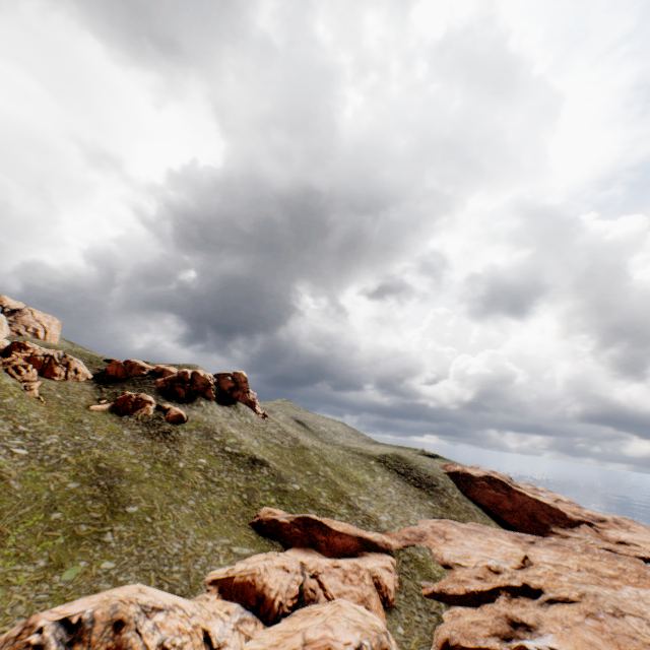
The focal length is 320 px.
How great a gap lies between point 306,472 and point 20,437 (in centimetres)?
3911

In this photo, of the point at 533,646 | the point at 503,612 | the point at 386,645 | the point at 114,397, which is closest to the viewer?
the point at 386,645

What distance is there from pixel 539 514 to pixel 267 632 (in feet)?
210

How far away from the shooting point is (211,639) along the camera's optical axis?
2212 centimetres

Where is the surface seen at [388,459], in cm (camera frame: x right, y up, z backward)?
(1421, -3012, -7275)

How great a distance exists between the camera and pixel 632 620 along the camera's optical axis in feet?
106

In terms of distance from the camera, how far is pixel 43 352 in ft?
185

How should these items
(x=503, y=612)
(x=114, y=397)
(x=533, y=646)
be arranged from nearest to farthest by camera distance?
1. (x=533, y=646)
2. (x=503, y=612)
3. (x=114, y=397)

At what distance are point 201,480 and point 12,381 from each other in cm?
3111

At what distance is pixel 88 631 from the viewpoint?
16.7 m

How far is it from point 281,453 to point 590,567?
48.7 metres

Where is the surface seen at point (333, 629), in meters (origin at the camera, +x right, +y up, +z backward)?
(0.60, -21.25, -22.70)

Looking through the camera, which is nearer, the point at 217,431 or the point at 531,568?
the point at 531,568

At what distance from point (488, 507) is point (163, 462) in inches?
2486

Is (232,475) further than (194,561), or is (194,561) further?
(232,475)

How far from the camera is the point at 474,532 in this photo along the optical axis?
167 feet

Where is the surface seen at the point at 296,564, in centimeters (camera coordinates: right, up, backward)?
(-276, -2278, -3095)

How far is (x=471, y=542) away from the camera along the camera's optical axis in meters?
47.1

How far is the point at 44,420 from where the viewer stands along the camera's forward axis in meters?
43.6

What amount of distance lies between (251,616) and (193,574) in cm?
658

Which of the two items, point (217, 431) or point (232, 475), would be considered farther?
point (217, 431)

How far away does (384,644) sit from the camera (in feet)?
73.6

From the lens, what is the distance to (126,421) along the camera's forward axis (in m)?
51.4
